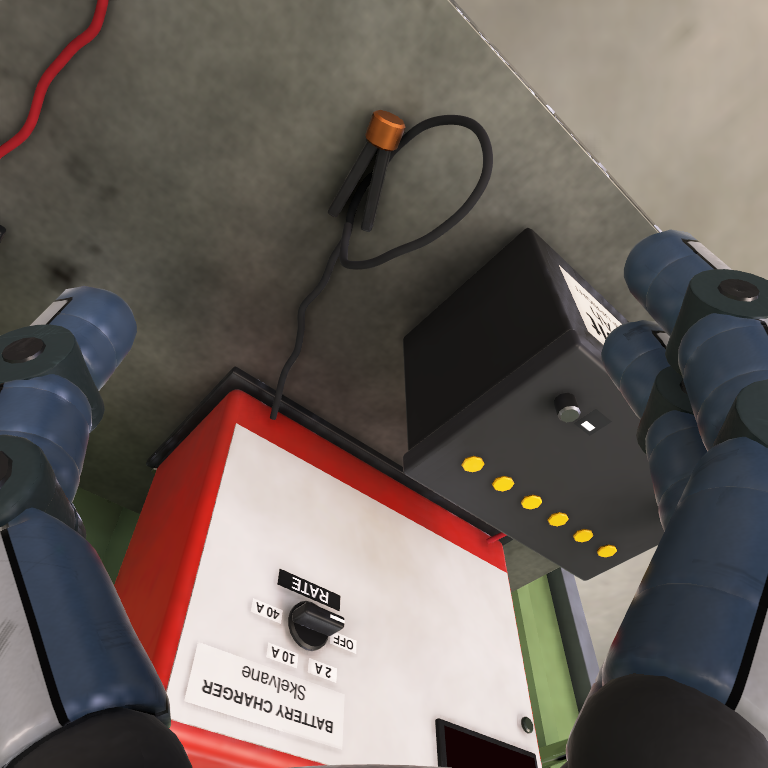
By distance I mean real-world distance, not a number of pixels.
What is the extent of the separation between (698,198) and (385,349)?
120.5 cm

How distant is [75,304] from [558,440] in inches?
16.04

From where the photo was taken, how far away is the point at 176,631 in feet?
1.468

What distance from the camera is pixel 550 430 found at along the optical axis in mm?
458

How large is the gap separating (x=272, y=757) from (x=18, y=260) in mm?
487

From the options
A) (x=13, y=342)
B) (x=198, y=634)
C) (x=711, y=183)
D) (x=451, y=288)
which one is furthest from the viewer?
(x=711, y=183)

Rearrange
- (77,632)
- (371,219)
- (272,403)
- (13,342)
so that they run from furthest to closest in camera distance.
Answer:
(272,403), (371,219), (13,342), (77,632)

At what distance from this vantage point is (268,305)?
23.83 inches

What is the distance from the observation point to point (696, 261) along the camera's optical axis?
98 mm

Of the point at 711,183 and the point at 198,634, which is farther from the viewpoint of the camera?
the point at 711,183

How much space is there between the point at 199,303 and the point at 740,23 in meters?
1.285

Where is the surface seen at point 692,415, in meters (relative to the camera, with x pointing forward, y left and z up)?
(0.099, -0.050, -0.005)

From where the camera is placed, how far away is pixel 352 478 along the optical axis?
2.276 ft

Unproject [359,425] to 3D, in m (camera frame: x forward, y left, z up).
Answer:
(0.715, 0.029, -0.049)

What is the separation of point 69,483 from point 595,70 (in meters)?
1.468

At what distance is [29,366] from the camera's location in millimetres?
95

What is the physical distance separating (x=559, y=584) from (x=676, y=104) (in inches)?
46.73

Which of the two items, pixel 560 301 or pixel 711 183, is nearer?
pixel 560 301

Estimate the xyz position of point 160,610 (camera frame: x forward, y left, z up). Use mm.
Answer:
(471, 174, -176)

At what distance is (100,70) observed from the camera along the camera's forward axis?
18.32 inches

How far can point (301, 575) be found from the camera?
55.6 centimetres

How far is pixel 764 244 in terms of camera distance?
155.6cm

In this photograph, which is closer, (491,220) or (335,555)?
(491,220)
